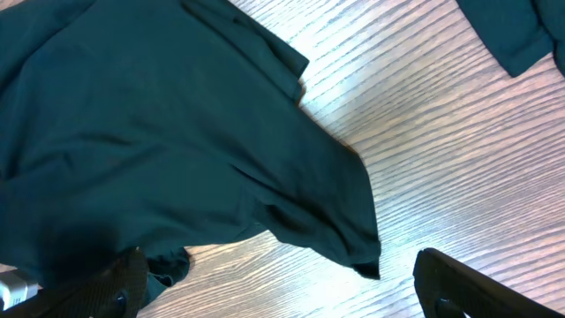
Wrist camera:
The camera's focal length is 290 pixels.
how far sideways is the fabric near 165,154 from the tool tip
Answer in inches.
5.2 inches to the left
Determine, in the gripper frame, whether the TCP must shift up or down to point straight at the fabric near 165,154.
down
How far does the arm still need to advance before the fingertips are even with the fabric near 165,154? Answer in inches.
8.9 inches
